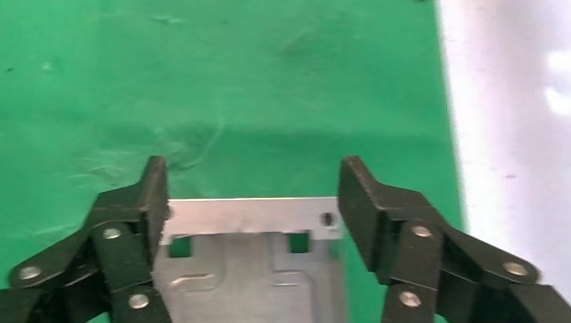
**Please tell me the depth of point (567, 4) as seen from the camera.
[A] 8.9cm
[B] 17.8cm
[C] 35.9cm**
[C] 35.9cm

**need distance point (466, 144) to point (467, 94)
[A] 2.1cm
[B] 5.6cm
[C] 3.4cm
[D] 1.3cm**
[C] 3.4cm

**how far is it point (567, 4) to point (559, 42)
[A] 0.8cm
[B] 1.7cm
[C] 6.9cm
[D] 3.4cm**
[D] 3.4cm

